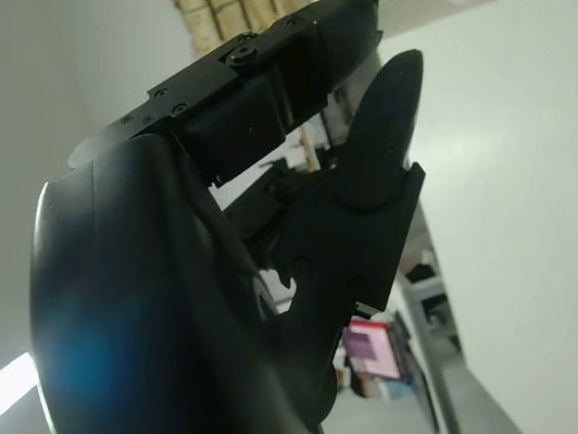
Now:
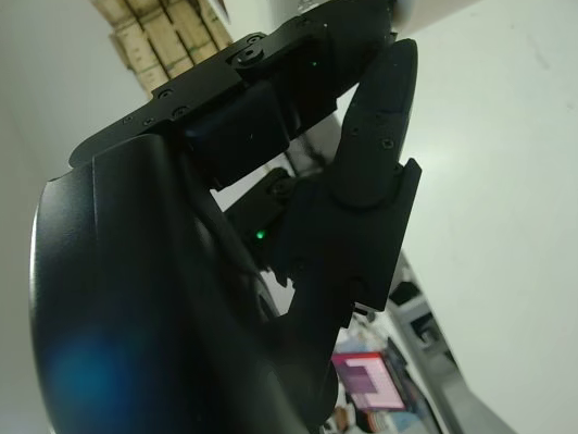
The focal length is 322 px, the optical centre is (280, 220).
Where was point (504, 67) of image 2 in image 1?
[568, 53]
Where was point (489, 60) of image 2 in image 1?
[554, 42]
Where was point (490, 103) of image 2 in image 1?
[547, 88]
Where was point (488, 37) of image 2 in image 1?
[557, 18]
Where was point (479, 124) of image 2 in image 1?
[532, 109]
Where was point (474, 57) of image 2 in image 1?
[539, 37]
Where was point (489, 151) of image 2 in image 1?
[536, 138]
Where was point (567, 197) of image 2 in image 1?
out of view
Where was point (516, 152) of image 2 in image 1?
[563, 143]
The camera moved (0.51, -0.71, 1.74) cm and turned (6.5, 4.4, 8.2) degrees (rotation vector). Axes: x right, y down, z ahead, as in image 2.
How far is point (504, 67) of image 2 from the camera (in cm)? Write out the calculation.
In image 1: (568, 53)
Lens distortion: too large to triangulate
Depth ≈ 23.5 cm
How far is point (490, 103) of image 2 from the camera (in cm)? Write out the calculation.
In image 1: (547, 88)
Lens distortion: small
Without the rotation = (547, 88) rotated by (-6.5, -4.4, -8.2) degrees = (481, 104)
Shift in x = 481 − 490 = -9 px, too small to triangulate
Depth ≈ 26.6 cm
